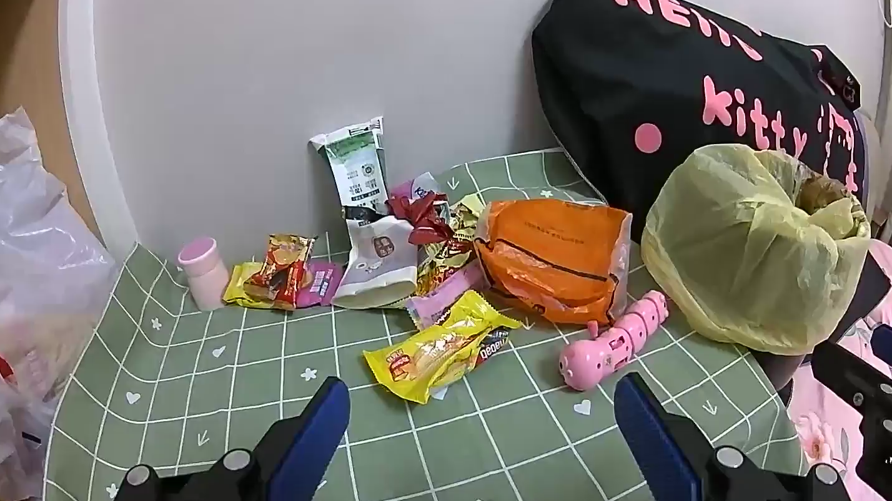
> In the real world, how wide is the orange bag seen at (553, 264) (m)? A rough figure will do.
I'd put it at 0.13 metres.
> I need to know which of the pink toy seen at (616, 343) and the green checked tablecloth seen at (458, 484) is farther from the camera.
The pink toy is the farther one.
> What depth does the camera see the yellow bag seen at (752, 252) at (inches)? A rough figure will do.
About 11 inches.
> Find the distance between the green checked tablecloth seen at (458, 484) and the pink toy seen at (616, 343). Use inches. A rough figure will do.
About 6 inches, straight-line.
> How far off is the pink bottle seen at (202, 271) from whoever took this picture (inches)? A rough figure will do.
Its depth is about 13 inches.
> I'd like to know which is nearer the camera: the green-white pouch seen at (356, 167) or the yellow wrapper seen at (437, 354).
It's the yellow wrapper.
